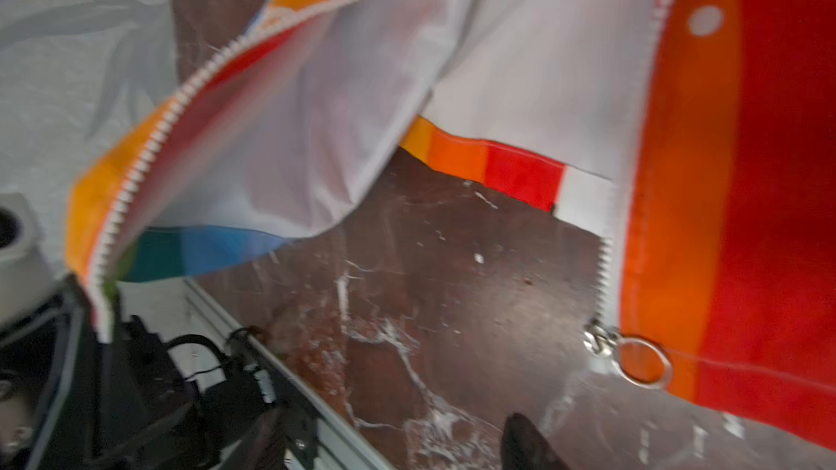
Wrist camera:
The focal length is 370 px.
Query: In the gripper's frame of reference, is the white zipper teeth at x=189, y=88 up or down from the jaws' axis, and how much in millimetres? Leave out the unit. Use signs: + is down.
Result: -68
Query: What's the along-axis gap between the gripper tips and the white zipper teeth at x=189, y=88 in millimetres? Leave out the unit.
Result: 63
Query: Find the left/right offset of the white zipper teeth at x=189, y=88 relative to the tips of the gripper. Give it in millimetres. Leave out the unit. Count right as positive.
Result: -61
